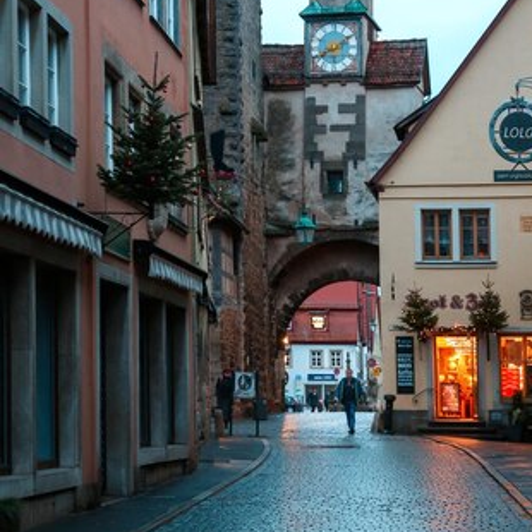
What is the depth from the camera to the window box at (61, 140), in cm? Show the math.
Opposite edges: (49, 133), (77, 151)
Actual size parallel to the image plane ≈ 32.6 cm
Size in the image = √((77 - 49)² + (151 - 133)²) = 33 px
Focal length ≈ 1840 px
Depth = focal length × actual size / size in the image = 1840 × 32.6 / 33 = 1817.7 cm
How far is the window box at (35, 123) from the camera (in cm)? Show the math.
Opposite edges: (20, 113), (49, 136)
Actual size parallel to the image plane ≈ 33.7 cm
Size in the image = √((49 - 20)² + (136 - 113)²) = 37 px
Depth = focal length × actual size / size in the image = 1840 × 33.7 / 37 = 1675.9 cm
